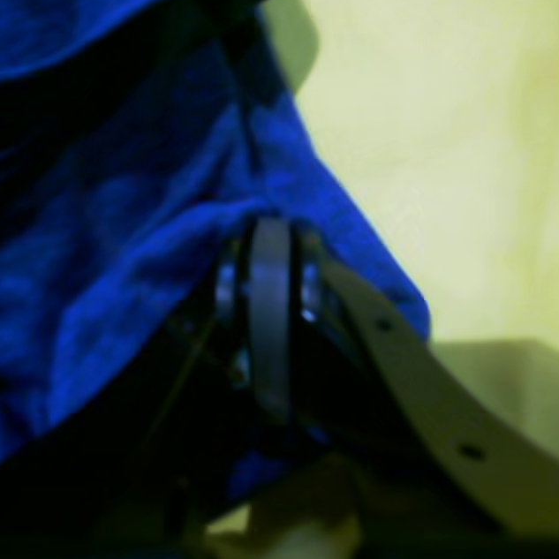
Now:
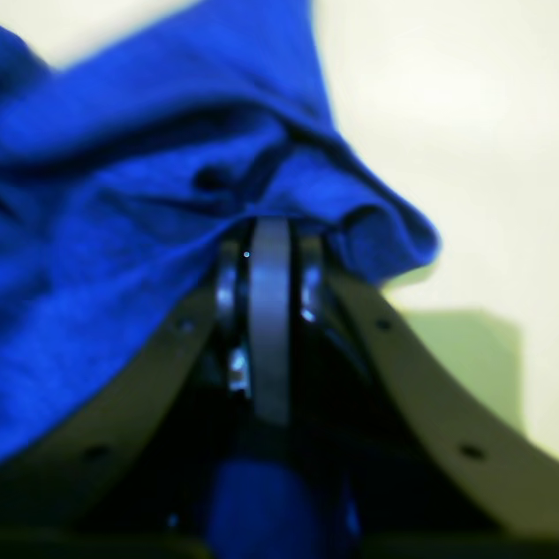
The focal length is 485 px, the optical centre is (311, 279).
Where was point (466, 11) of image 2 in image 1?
out of view
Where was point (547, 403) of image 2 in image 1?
[465, 11]
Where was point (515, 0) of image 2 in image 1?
out of view
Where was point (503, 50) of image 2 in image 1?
out of view
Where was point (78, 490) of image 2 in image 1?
on the gripper
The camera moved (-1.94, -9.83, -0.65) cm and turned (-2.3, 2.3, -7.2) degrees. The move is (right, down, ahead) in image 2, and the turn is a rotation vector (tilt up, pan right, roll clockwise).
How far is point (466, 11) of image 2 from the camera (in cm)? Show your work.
In image 1: out of view, so can't triangulate
Depth by eye ≈ 12.8 cm
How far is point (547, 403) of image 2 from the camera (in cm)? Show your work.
In image 1: (465, 11)
Lens distortion: small
Corrected for the turn = (465, 11) rotated by (2.3, -2.3, 7.2) degrees = (481, 9)
Shift in y = 9 - 403 = -394 px
Pixels from centre = 9 - 279 = -270 px
Depth = (focal length · move down - pixels from centre · move ahead) / shift = (485 · (-9.83) - (-270) · (-0.65)) / (-394) = (-4767.55 - 175.5) / (-394) = -4943.05 / (-394) = 12.5 cm
